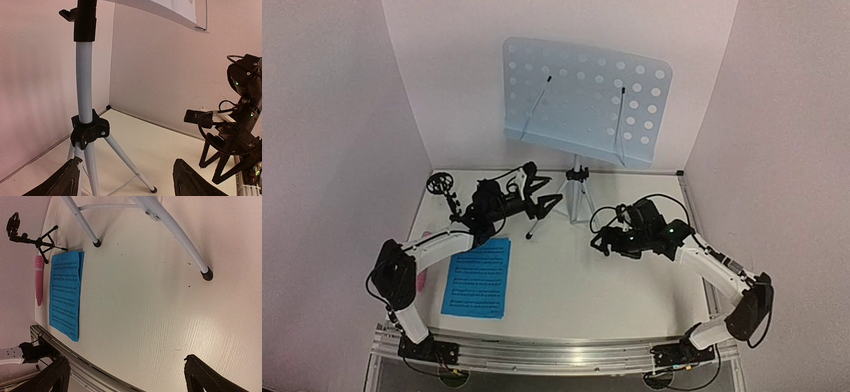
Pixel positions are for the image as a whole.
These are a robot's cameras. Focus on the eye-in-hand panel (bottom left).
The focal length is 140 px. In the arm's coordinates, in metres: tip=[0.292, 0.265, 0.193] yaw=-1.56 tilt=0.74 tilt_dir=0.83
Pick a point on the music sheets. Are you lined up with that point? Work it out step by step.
Music sheets: at (64, 294)
Where the gripper would land if lowered vertically: (182, 321)
Gap right in the image ≈ -0.391 m
Gap up in the image ≈ 0.063 m
Image right, in the arm's axes = (cos(yaw), sin(yaw)) = (cos(-1.56), sin(-1.56)) = (0.011, -1.000)
Image up, in the arm's axes = (-sin(yaw), cos(yaw)) = (1.000, 0.011)
Move = gap right × image right + gap up × image up = -0.391 × (0.011, -1.000) + 0.063 × (1.000, 0.011) = (0.059, 0.392) m
Goal = tip + move = (0.292, 0.265) + (0.059, 0.392) = (0.351, 0.657) m
Length of the move = √(0.059² + 0.392²) = 0.396 m
Lined up (within 0.02 m)? 0.396 ≥ 0.02, so no
